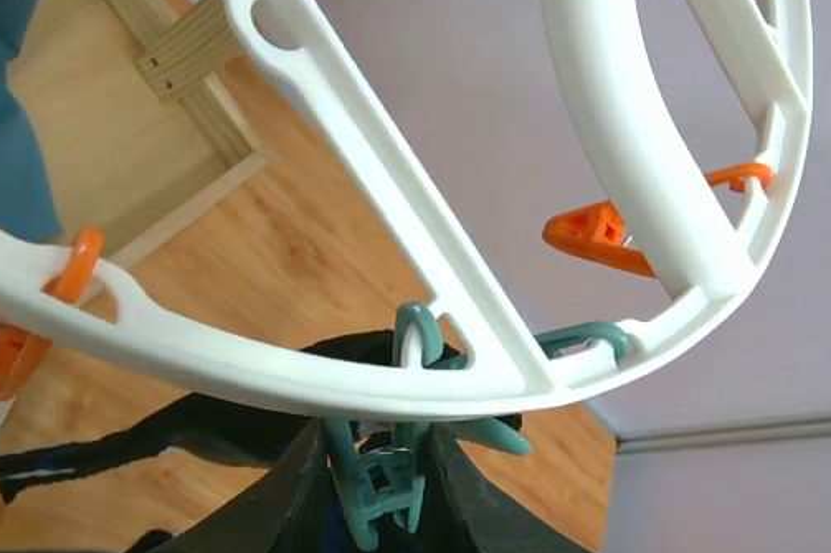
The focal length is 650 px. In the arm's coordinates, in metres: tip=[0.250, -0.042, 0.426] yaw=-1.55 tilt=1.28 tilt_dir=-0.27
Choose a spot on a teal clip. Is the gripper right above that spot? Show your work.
Teal clip: pixel (374, 505)
Spot straight below the gripper: (376, 441)
Error right in the image ~ -0.003 m
Error up in the image ~ -0.015 m
Image right, in the arm's axes = (cos(yaw), sin(yaw)) = (cos(-1.55), sin(-1.55)) = (0.021, -1.000)
Image up, in the arm's axes = (-sin(yaw), cos(yaw)) = (1.000, 0.021)
Move = error right * image right + error up * image up = -0.003 * (0.021, -1.000) + (-0.015) * (1.000, 0.021) = (-0.015, 0.003) m
Target = tip + move = (0.250, -0.042) + (-0.015, 0.003) = (0.235, -0.039) m
Length of the move = sqrt((-0.015)**2 + 0.003**2) = 0.015 m
Lined up (within 0.02 m)? 0.015 < 0.02, so yes
